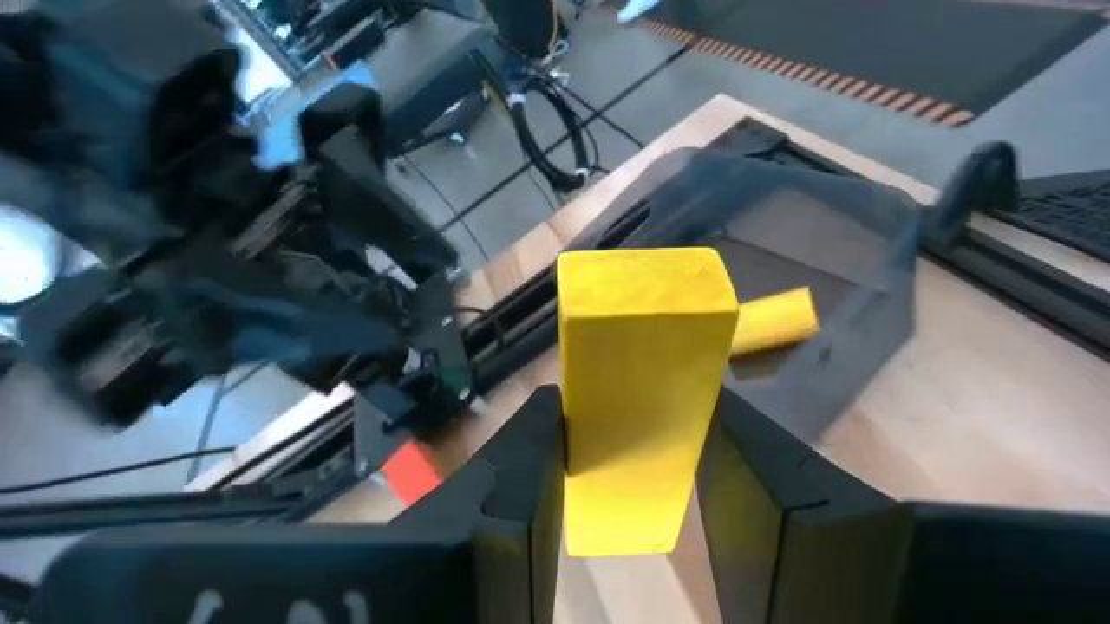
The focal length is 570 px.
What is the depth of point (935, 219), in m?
0.32
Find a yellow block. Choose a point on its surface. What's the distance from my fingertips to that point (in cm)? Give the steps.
Where the fingertips would meet: at (615, 412), depth ≈ 10.9 cm
Yellow block: at (646, 297), depth ≈ 8.0 cm
Ahead = object depth − fingertip depth = 8.0 − 10.9 = -2.9 cm
Right of the fingertips ≈ 0.2 cm
Down from the fingertips ≈ -2.1 cm
Distance = √(ahead² + right² + down²) = √((-2.9)² + 0.2² + (-2.1)²) = 3.6 cm
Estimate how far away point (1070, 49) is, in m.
1.40
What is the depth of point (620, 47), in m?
2.92
